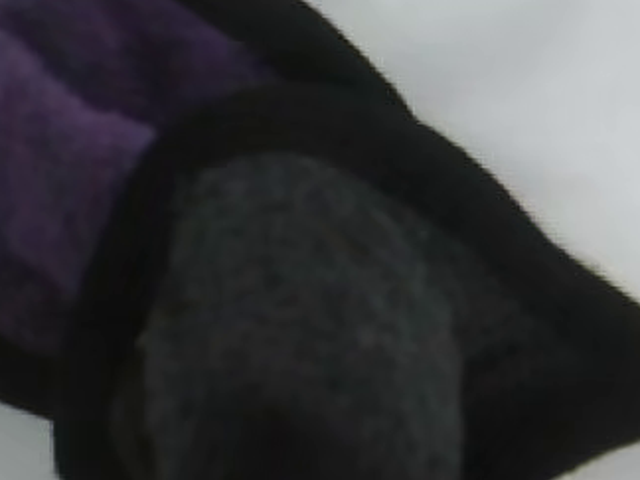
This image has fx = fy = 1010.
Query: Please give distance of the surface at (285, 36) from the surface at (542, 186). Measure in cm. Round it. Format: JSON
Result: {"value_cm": 4}
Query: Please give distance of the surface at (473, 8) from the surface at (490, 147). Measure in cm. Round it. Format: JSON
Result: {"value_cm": 2}
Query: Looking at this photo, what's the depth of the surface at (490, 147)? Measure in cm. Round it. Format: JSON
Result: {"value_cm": 14}
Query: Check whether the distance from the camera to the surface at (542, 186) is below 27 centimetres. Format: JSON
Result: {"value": true}
